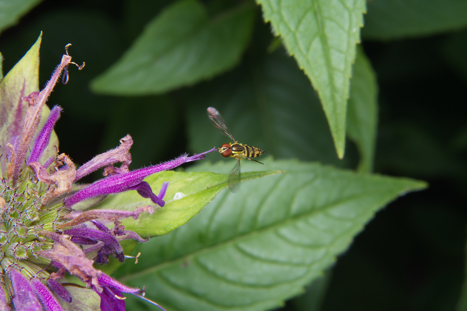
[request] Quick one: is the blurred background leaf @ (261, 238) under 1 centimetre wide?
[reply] no
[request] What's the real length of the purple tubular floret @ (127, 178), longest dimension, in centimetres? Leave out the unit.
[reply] 2.5
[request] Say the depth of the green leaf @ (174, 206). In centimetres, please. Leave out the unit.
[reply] 8.8
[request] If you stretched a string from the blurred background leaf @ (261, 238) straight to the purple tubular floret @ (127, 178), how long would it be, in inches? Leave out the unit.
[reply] 1.5
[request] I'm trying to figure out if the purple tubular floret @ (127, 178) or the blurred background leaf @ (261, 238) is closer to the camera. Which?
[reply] purple tubular floret
